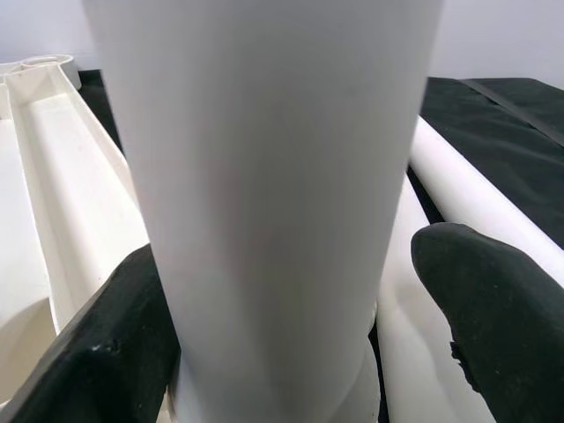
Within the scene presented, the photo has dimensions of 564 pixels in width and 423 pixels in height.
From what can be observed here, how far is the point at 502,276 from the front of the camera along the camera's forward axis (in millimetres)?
67

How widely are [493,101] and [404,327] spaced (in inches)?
15.02

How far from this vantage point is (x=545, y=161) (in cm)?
28.0

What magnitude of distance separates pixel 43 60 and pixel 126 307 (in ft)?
1.597

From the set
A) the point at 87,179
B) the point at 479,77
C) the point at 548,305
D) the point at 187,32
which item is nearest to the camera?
the point at 187,32

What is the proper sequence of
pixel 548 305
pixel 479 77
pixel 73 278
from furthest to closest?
pixel 479 77 > pixel 73 278 > pixel 548 305

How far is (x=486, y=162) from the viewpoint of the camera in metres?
0.276

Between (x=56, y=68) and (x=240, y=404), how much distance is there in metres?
0.451

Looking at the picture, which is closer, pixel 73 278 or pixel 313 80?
pixel 313 80

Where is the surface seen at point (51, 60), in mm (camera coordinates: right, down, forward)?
(-274, -172, 430)

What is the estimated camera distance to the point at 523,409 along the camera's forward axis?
60 millimetres

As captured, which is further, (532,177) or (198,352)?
(532,177)

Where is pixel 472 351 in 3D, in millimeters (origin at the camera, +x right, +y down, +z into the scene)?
(39, 30, 72)

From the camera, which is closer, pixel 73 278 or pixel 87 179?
pixel 73 278

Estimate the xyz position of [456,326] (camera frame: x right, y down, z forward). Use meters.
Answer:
(0.038, 0.027, 0.077)

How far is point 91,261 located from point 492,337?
172 mm

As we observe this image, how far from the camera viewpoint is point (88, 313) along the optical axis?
60 mm

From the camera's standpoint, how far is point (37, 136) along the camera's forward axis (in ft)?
0.978

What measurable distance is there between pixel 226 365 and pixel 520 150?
324mm

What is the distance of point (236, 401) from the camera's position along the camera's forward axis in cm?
6.6

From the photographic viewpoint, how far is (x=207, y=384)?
67 mm

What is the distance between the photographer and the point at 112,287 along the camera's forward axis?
6.5 cm
